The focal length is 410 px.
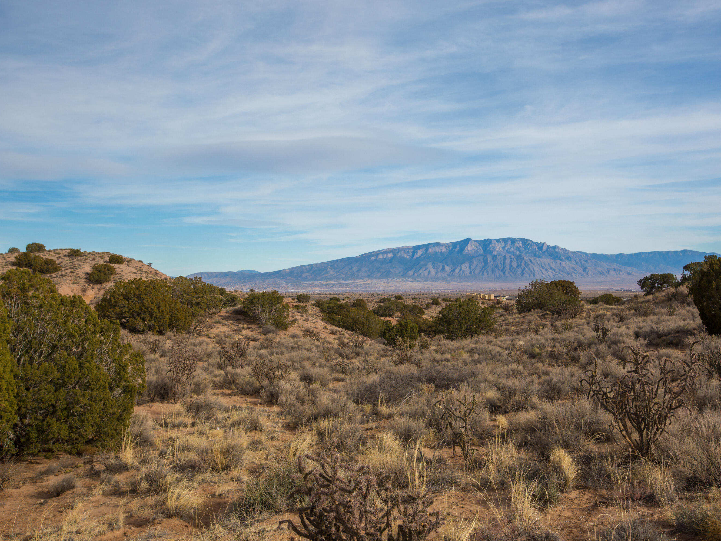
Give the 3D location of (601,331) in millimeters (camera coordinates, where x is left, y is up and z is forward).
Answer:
(-8853, -2260, 14745)

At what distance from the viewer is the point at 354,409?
291 inches

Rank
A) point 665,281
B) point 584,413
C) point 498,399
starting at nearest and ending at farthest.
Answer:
point 584,413
point 498,399
point 665,281

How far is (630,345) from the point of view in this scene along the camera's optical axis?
1221 cm

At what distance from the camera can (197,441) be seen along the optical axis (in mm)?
5662

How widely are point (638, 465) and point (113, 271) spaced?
36.2 meters

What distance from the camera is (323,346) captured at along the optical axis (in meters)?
17.6

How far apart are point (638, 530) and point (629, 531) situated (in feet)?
0.26

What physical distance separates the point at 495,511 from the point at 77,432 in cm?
516

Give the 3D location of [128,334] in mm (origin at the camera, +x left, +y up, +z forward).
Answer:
(9410, -2629, 16819)

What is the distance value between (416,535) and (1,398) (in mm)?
4504

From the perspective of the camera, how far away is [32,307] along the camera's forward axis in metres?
5.46

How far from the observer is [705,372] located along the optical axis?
828cm

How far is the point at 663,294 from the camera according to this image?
2727 cm

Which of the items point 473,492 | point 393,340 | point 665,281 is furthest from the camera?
point 665,281

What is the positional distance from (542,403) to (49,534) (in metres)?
6.83

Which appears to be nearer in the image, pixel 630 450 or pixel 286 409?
pixel 630 450

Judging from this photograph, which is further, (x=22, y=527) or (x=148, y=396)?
(x=148, y=396)

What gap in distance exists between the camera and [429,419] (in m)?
6.70

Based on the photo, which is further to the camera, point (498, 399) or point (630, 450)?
point (498, 399)

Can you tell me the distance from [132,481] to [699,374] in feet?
31.8

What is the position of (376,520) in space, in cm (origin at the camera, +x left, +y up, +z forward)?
(-11, -171, 279)

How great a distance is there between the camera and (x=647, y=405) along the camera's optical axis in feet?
15.7
